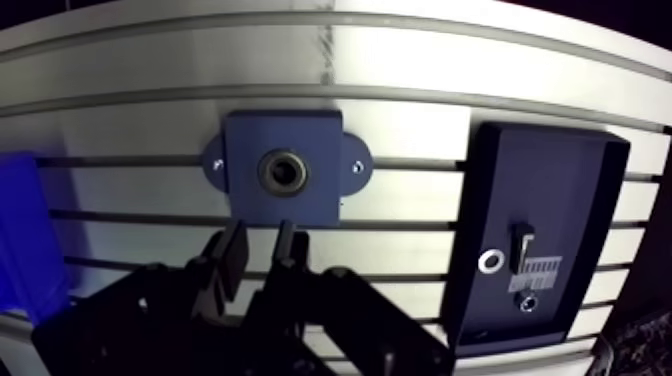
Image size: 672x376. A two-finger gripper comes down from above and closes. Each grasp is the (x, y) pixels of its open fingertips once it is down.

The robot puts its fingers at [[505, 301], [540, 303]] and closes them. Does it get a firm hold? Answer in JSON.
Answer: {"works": true}

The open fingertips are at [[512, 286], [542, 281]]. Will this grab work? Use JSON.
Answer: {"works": false, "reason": "slips"}

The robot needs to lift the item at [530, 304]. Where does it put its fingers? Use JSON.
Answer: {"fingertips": [[506, 310], [542, 285]]}

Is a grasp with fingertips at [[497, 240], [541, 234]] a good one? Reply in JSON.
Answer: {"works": true}

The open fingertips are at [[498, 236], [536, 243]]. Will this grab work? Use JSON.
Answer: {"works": true}

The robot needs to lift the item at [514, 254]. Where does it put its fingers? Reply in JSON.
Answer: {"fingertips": [[499, 249], [535, 247]]}

